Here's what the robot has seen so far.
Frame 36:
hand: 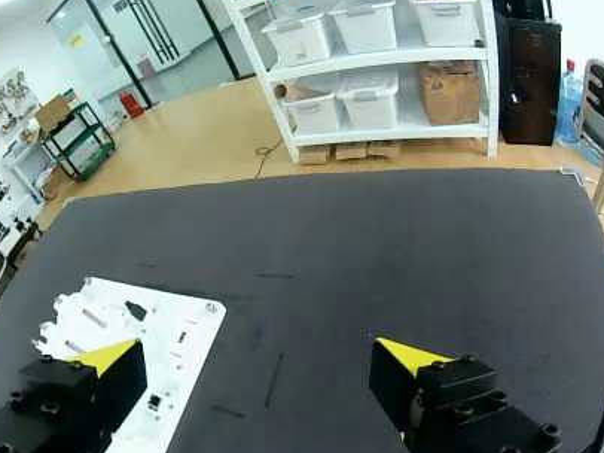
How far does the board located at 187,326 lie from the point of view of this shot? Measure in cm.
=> It's roughly 33.7cm from the lens.
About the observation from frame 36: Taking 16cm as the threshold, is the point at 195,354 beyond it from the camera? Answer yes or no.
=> Yes
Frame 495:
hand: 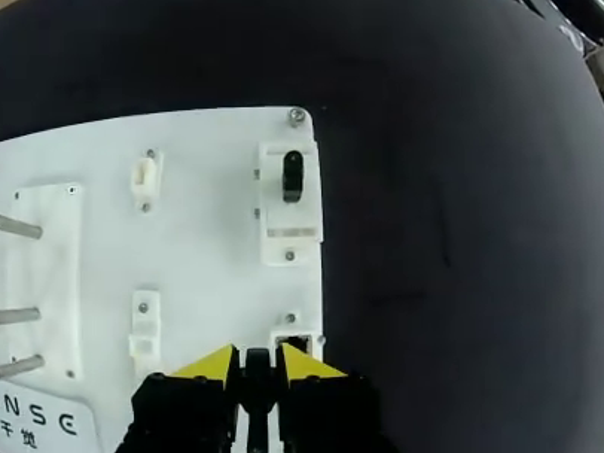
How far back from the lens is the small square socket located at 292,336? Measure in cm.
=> Maybe 14.1cm.
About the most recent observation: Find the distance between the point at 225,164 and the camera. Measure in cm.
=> About 17.0cm.
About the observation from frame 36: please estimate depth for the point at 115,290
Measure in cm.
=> It's about 41.6cm away.
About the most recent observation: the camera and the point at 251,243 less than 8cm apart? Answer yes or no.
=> No
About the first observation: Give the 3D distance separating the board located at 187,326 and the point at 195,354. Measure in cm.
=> 5.0cm or so.
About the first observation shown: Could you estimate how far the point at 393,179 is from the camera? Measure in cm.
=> I'd say 42.1cm.
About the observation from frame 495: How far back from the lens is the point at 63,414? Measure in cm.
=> Its depth is about 12.6cm.
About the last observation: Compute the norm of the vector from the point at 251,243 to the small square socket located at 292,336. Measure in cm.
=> It comes to 5.3cm.
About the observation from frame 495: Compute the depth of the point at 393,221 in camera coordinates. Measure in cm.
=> Roughly 18.6cm from the viewpoint.
